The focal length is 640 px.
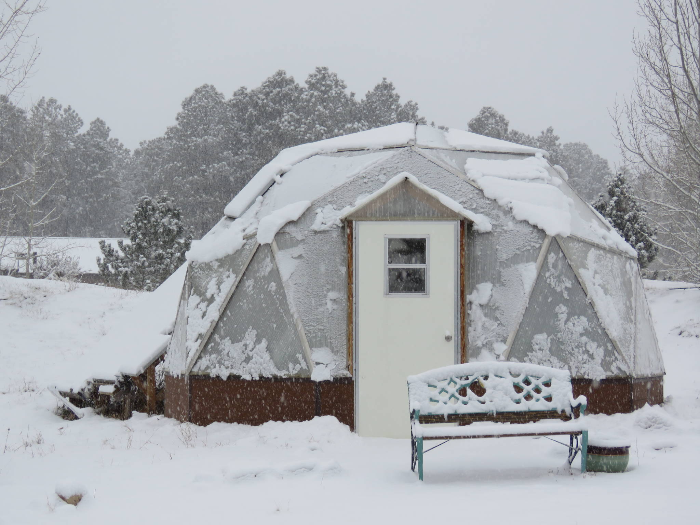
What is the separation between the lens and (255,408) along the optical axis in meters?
7.23

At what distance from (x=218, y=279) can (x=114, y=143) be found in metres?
50.4

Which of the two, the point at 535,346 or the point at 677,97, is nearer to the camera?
the point at 535,346

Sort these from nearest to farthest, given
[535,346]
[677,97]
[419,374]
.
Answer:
[419,374]
[535,346]
[677,97]

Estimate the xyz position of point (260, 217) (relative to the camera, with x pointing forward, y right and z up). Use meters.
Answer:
(8.03, -1.12, 0.56)

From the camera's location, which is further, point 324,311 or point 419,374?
point 324,311

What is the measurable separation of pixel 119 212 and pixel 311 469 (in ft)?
144

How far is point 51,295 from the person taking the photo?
15.8 meters

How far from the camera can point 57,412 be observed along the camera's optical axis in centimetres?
876

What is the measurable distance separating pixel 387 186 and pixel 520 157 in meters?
2.24

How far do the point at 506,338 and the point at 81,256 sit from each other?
26355mm

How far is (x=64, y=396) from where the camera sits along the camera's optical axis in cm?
863

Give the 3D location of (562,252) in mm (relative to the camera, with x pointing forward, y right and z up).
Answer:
(7363, 2444, 112)

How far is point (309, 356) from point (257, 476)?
2.13 metres

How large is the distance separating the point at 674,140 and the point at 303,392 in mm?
7822

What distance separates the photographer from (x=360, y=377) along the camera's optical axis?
23.1 ft

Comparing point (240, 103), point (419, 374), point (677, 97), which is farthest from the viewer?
point (240, 103)

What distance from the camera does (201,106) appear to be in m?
39.2

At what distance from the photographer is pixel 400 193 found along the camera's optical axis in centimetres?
720

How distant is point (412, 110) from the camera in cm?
3925

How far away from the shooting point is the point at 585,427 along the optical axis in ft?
16.8

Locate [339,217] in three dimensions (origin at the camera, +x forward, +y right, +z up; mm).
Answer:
(7297, -115, 512)
